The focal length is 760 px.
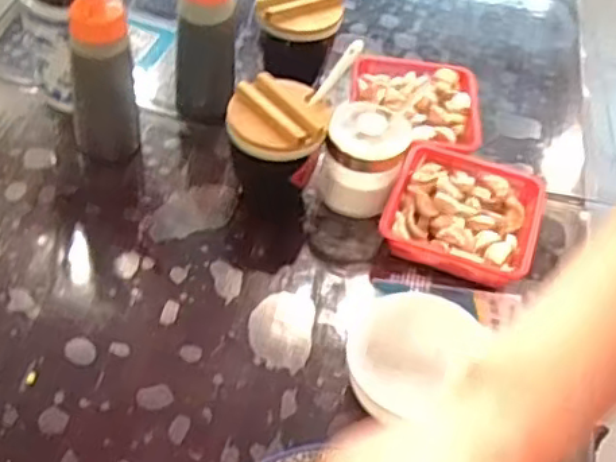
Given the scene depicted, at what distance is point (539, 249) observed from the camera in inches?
27.93

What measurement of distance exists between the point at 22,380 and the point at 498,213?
443mm

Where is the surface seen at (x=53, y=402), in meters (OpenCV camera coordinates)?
(-0.195, 0.131, 0.574)

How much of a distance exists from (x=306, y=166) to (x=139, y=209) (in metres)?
0.162

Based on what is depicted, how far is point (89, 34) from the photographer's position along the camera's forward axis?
64.1 centimetres

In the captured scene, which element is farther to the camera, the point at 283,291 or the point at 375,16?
the point at 375,16

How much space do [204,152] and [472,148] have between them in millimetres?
267

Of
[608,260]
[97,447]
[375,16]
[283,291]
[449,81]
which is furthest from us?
[375,16]

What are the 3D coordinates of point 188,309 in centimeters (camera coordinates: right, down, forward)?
(-10.3, 6.7, 64.8)

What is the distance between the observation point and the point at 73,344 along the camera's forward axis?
0.610m

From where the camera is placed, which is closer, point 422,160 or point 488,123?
point 422,160

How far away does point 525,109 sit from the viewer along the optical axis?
87.5 centimetres

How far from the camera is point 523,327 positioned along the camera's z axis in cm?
32.9

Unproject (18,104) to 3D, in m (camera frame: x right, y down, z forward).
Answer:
(-0.301, -0.132, 0.778)

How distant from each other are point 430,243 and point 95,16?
35.4cm

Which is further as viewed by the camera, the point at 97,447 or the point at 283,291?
the point at 283,291

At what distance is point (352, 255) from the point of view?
0.733m

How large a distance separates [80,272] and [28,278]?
4.3 cm

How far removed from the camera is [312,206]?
742 mm

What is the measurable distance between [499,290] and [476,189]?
0.101m

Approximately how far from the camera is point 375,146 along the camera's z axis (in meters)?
0.677

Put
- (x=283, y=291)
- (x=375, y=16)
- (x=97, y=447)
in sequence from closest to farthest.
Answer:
(x=97, y=447), (x=283, y=291), (x=375, y=16)

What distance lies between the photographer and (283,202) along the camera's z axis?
0.731 metres
